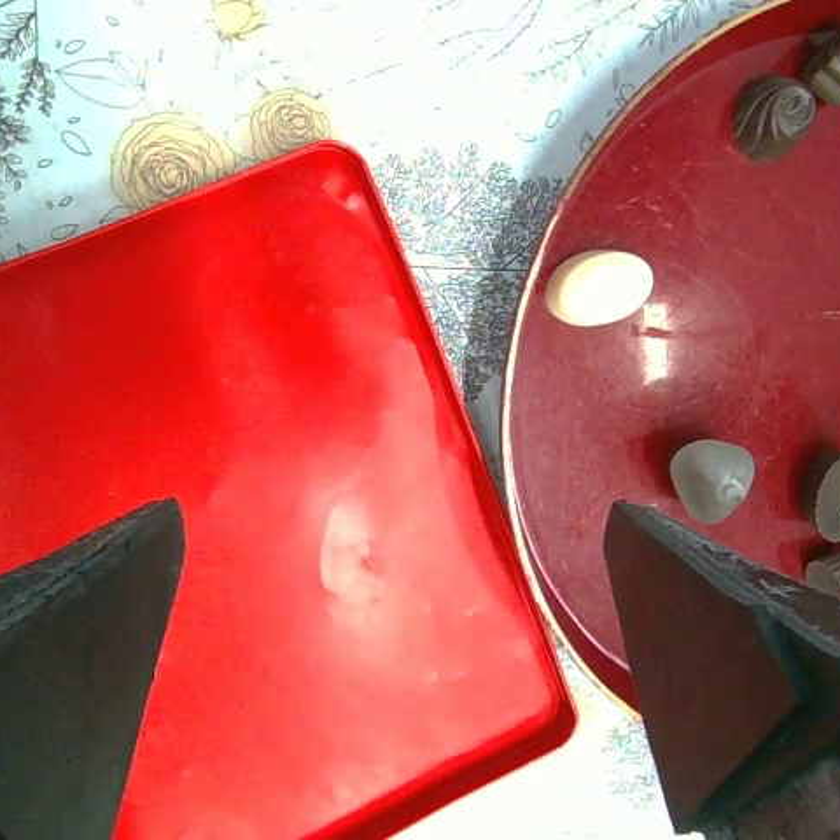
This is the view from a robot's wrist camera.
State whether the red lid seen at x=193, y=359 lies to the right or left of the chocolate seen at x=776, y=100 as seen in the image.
left

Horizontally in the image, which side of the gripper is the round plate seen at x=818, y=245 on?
right

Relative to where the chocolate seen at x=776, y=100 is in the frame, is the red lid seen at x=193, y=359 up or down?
down

